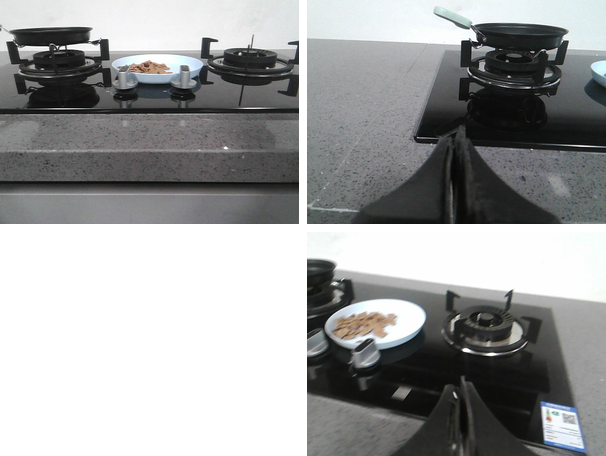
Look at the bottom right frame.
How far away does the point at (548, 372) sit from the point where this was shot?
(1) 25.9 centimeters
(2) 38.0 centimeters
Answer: 2
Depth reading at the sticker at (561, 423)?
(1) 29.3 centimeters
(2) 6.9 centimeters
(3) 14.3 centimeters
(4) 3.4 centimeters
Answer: 1
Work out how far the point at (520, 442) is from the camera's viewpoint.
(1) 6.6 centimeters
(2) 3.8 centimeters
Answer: 1
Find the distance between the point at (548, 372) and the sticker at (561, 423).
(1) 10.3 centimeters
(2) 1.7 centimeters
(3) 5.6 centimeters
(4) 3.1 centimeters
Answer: 1
